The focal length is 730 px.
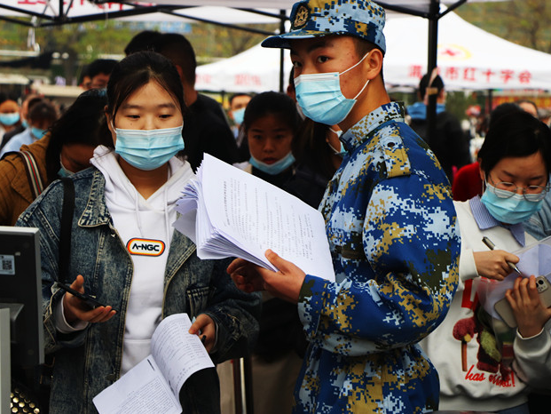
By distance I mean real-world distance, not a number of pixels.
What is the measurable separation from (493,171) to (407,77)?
7.63 meters

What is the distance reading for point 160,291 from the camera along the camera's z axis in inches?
97.8

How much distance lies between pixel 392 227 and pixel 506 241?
147 cm

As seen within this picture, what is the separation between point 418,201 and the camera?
6.20 feet

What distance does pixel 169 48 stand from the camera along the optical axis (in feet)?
15.0

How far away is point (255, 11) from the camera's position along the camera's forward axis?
7.23 m

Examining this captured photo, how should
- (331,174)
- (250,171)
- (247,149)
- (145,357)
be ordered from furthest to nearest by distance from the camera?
1. (247,149)
2. (250,171)
3. (331,174)
4. (145,357)

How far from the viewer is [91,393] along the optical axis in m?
2.44

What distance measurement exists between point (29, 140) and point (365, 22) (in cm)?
712

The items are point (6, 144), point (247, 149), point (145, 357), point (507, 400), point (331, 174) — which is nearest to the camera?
point (145, 357)

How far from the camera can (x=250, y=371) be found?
12.8 feet

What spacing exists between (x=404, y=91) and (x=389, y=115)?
74.9 feet

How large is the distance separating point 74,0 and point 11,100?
5848mm

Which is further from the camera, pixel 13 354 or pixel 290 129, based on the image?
pixel 290 129

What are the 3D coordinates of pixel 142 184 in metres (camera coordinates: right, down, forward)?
(-0.49, -0.08, 2.72)

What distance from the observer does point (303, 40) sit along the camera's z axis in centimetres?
213

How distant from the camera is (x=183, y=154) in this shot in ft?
9.68

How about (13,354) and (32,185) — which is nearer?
(13,354)

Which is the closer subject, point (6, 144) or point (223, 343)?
point (223, 343)

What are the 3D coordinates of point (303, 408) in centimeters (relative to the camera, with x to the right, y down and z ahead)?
(8, 60, 217)

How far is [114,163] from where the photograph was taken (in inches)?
105

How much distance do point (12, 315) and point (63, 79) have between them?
33.7 meters

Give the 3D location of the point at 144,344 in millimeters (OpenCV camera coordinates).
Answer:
(-441, 460, 2465)
